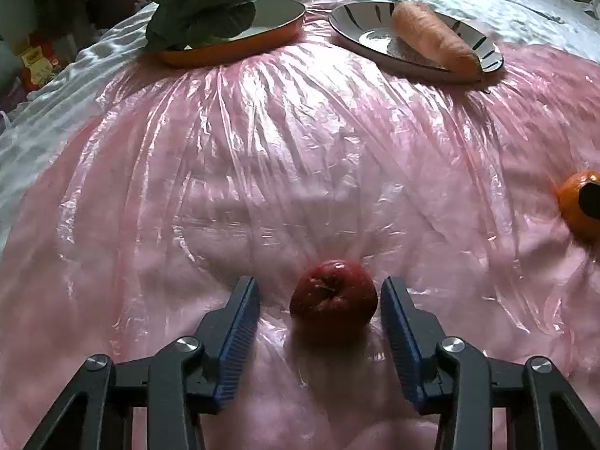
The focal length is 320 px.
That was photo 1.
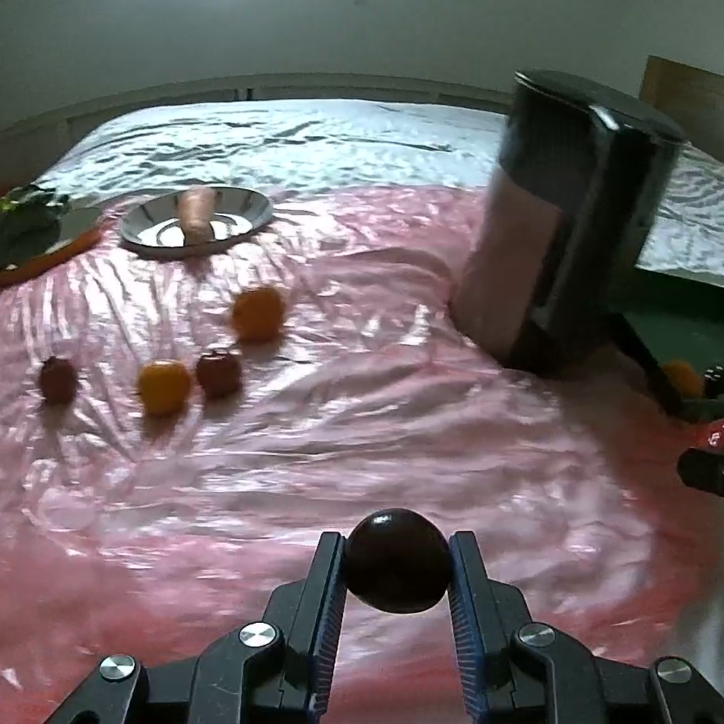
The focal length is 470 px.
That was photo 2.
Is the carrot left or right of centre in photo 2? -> Left.
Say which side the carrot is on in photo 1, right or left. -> Right.
